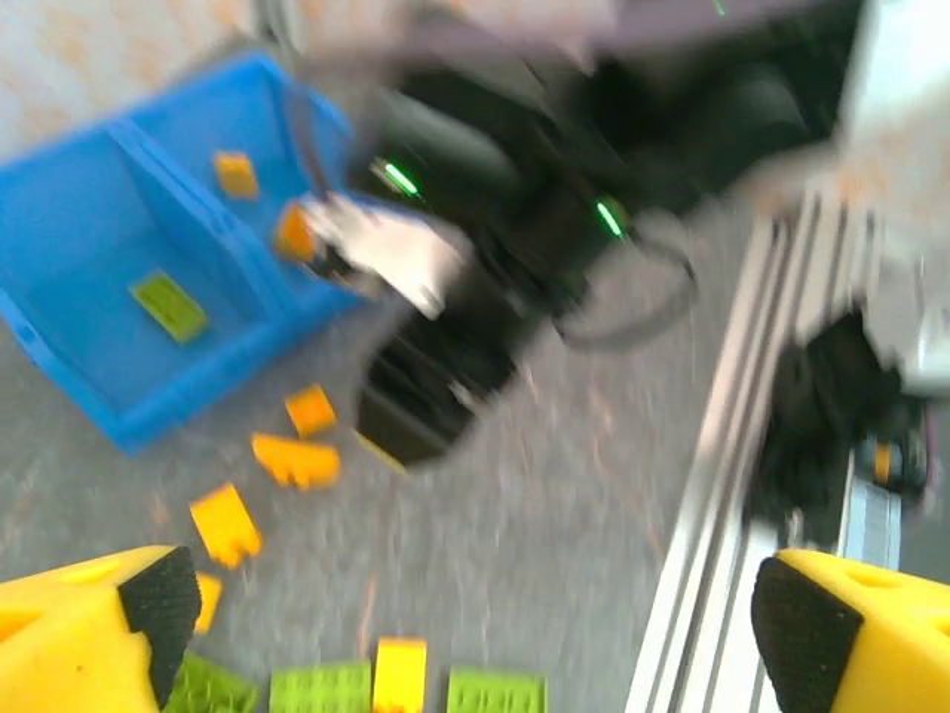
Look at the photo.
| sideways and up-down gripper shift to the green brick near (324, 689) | left: 0.096 metres; down: 0.281 metres |
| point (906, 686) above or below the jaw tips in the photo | below |
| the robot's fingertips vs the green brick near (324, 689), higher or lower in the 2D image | higher |
